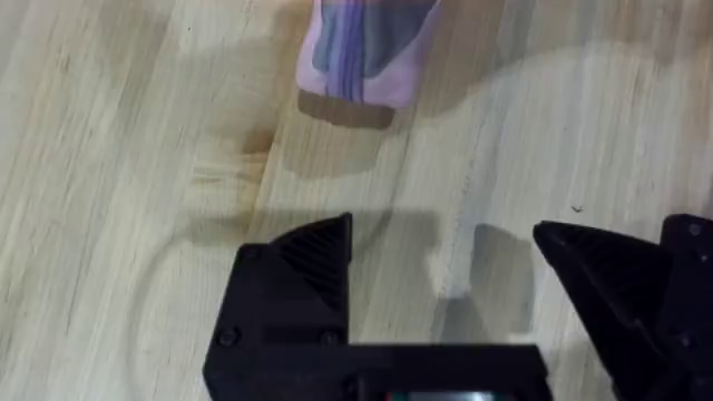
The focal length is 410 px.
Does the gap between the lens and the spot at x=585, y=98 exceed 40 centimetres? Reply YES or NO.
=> NO.
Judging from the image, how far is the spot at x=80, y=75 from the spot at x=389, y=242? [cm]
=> 23.9
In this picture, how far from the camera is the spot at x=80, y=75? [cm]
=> 27.6
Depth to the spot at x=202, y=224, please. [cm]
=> 27.1
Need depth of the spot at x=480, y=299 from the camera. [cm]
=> 28.0
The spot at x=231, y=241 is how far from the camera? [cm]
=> 27.1
